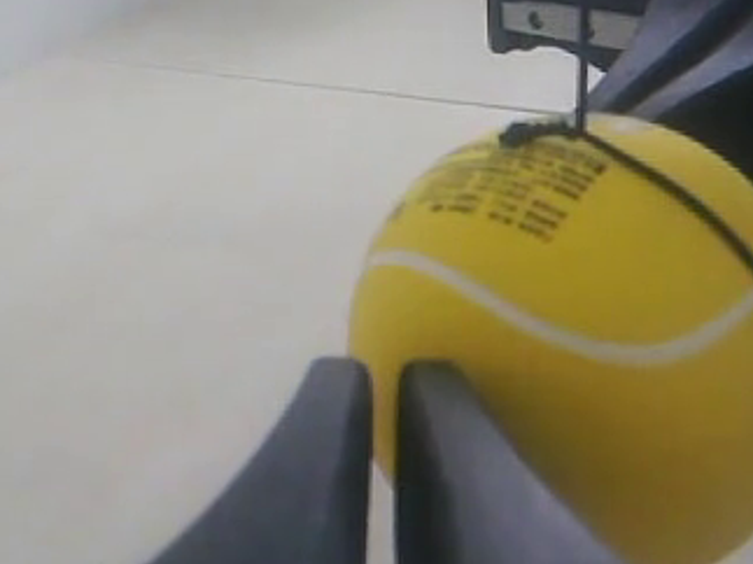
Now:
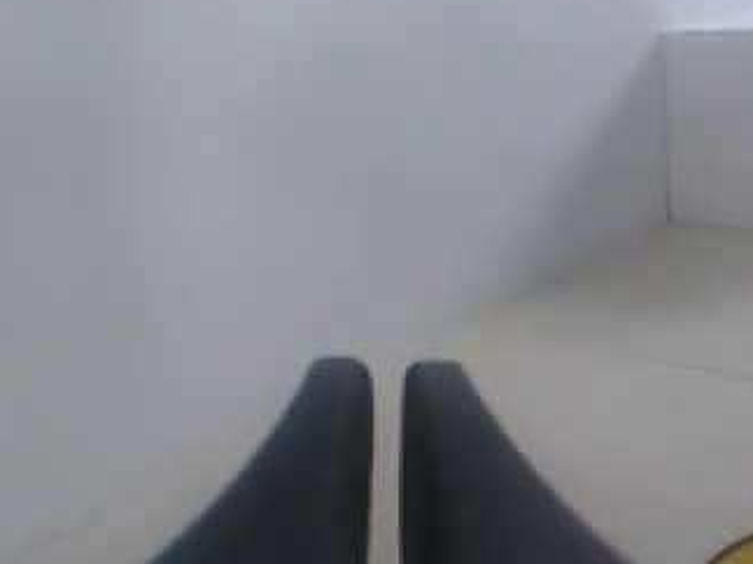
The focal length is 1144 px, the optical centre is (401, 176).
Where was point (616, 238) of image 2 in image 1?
out of view
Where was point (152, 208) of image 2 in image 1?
out of view
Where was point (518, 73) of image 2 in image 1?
out of view
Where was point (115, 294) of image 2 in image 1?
out of view
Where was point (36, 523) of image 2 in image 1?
out of view
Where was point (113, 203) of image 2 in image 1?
out of view
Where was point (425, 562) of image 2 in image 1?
on the gripper
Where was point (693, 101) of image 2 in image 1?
out of view
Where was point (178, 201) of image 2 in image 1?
out of view
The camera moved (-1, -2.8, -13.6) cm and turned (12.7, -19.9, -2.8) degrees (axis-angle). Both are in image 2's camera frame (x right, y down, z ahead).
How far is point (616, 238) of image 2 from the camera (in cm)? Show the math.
Match in image 1: out of view, so can't triangulate
Estimated depth ≈ 123.4 cm
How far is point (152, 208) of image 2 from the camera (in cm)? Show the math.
Match in image 1: out of view, so can't triangulate
Estimated depth ≈ 76.4 cm
